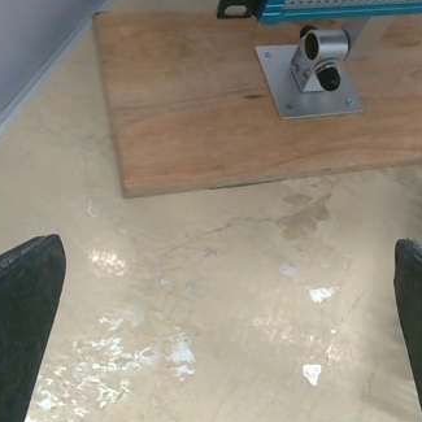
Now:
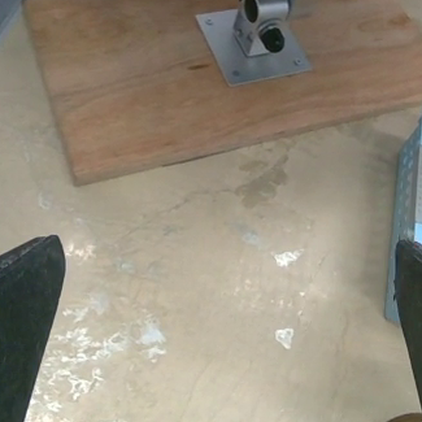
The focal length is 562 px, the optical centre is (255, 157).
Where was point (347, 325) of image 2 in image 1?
[375, 369]
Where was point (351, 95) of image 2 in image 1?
[399, 140]
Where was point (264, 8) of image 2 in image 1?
[324, 47]
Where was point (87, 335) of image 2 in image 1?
[120, 345]
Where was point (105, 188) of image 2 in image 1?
[152, 204]
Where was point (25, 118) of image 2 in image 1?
[83, 127]
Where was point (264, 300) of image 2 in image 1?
[295, 333]
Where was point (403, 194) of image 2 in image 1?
out of view
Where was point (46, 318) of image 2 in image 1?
on the gripper
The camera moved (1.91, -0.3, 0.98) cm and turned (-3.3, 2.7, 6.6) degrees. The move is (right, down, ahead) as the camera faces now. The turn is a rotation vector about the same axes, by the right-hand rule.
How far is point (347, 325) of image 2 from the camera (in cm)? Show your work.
Same point in image 1: (375, 369)
Lens distortion: small
Without the rotation = (375, 369) rotated by (3.3, -2.7, -6.6) degrees = (367, 318)
Shift in x = 367 - 347 = 20 px
Pixels from centre = 367 - 255 = 112 px
Depth = (focal length * move right - pixels from centre * move ahead) / shift = (562 * 1.91 - 112 * 0.98) / 20 = (1073.42 - 109.76) / 20 = 963.66 / 20 = 48.2 cm
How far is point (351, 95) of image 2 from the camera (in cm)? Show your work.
Same point in image 1: (399, 140)
Lens distortion: small
Without the rotation = (399, 140) rotated by (3.3, -2.7, -6.6) degrees = (367, 93)
Shift in x = 367 - 351 = 16 px
Pixels from centre = 367 - 255 = 112 px
Depth = (focal length * move right - pixels from centre * move ahead) / shift = (562 * 1.91 - 112 * 0.98) / 16 = (1073.42 - 109.76) / 16 = 963.66 / 16 = 60.2 cm
